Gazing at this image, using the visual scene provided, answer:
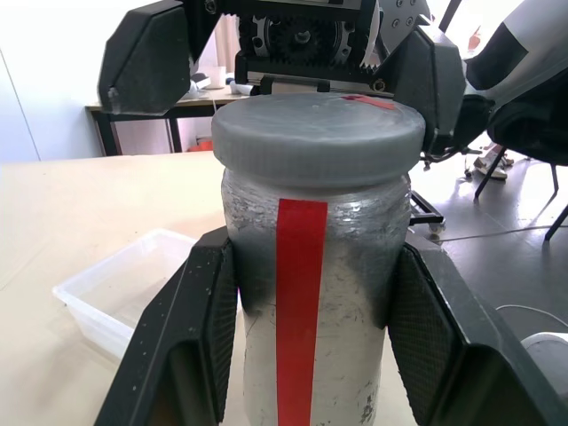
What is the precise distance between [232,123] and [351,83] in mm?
90

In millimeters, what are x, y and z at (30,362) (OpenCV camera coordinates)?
(-185, 109, 255)

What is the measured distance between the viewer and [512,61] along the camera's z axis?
28.3cm

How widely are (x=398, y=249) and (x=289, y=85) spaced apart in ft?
0.323

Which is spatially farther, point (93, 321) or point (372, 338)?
point (93, 321)

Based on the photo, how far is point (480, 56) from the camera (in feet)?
0.982

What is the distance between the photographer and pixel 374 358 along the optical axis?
91 mm

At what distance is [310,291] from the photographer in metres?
0.075

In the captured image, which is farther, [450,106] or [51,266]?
[51,266]

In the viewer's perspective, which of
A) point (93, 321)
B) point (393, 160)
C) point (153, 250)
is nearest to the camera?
point (393, 160)

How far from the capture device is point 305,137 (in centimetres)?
6.3

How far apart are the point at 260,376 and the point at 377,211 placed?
2.19 inches

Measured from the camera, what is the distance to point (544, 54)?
0.277m

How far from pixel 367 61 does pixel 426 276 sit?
107 millimetres

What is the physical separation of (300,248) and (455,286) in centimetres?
3.1

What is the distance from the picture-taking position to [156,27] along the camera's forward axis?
0.309 feet

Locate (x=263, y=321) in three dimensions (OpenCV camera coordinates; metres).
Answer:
(-0.005, 0.026, 0.085)

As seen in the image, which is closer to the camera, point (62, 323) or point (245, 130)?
point (245, 130)

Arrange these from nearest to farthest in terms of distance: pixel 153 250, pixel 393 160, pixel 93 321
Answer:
pixel 393 160 → pixel 93 321 → pixel 153 250

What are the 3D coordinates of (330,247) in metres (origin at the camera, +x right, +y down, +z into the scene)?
(0.010, 0.007, 0.070)

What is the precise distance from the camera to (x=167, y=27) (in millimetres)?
100

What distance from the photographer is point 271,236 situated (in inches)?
2.85
